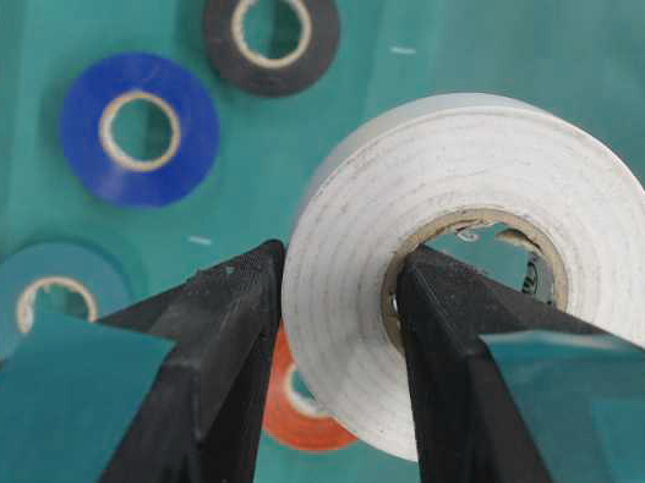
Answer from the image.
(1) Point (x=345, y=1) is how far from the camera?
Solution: I'd estimate 40.3 centimeters.
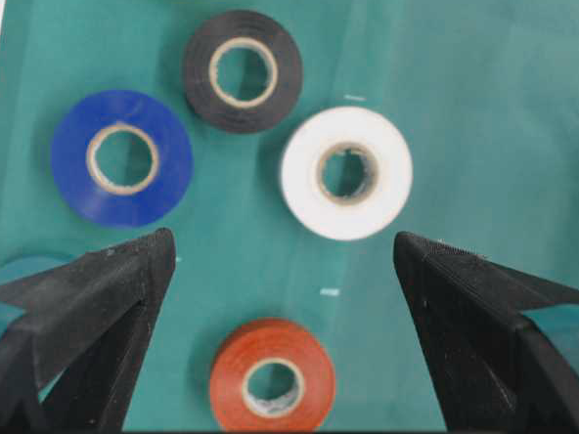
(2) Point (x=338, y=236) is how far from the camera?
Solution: I'd estimate 36.9 centimeters.
